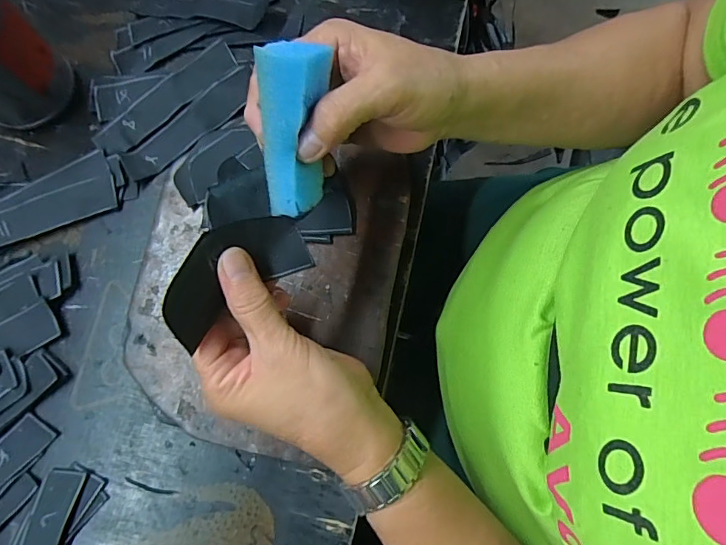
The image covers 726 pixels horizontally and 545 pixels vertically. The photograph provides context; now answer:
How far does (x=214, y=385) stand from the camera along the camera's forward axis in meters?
0.227

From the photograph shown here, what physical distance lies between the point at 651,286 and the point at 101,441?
0.337 m

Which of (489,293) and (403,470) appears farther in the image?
(489,293)

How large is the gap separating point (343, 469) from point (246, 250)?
0.124 m

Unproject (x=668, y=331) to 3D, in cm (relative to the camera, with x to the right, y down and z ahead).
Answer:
(12.4, 2.4, 18.1)

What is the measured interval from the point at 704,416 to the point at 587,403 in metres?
0.045

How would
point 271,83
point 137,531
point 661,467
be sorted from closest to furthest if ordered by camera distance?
point 661,467
point 271,83
point 137,531

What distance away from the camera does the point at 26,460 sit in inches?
11.60

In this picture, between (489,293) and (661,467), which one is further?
(489,293)

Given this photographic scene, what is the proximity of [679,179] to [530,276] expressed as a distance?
0.111m

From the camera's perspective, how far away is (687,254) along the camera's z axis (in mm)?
182

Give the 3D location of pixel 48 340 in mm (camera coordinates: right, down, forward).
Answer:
(-220, 47, 311)

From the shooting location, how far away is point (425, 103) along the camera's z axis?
0.230 meters

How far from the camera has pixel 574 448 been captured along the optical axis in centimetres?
20.4

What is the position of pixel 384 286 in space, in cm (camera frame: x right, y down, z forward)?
(1.4, 1.0, 30.4)

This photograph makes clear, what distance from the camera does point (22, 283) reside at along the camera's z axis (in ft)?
1.028

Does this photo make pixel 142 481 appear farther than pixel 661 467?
Yes

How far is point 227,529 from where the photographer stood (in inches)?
11.29

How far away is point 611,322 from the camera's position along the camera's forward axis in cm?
20.2

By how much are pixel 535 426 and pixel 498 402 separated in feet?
0.085

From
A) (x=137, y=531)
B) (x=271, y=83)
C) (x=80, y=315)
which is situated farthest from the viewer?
(x=80, y=315)

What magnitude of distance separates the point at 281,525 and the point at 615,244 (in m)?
0.258

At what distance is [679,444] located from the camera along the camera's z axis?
0.548 ft
